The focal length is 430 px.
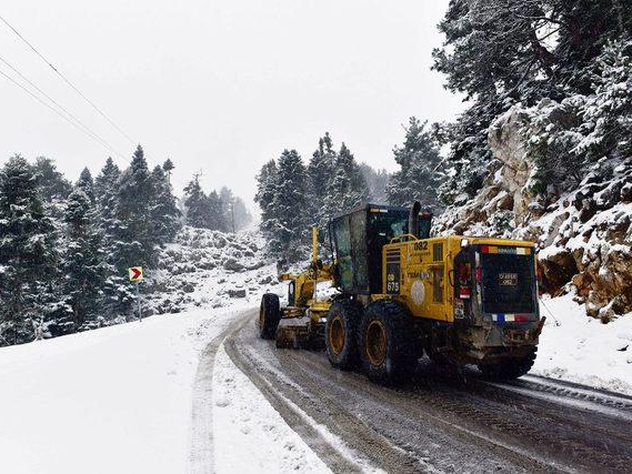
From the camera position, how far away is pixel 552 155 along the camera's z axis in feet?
37.5

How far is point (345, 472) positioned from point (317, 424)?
4.29 feet

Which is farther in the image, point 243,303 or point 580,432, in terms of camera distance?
point 243,303

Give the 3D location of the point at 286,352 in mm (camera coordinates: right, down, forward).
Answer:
(-744, 2853, 10493)

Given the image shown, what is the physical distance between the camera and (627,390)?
6.26m

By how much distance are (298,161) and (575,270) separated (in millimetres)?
46448

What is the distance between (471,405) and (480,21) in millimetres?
12964

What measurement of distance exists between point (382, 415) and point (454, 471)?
164cm

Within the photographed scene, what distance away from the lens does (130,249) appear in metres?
44.4

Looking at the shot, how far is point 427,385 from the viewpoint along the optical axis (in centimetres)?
701

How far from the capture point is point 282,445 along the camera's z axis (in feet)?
14.5

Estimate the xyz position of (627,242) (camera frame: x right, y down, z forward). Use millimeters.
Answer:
(6215, 113, 8658)

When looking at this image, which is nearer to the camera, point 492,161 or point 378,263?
point 378,263

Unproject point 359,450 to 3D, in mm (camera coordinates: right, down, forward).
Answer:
(440, 2177, 4354)

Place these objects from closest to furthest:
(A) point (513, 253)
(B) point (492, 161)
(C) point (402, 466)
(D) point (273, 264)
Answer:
(C) point (402, 466), (A) point (513, 253), (B) point (492, 161), (D) point (273, 264)

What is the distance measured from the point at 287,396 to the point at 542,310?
724 cm

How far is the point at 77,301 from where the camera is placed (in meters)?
29.5

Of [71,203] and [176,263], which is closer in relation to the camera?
[71,203]

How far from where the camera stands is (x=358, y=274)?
347 inches

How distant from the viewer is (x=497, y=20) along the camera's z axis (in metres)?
14.4

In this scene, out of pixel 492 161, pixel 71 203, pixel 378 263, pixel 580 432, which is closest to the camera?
pixel 580 432

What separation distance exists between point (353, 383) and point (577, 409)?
321 centimetres

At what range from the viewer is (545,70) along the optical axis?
14.9 m
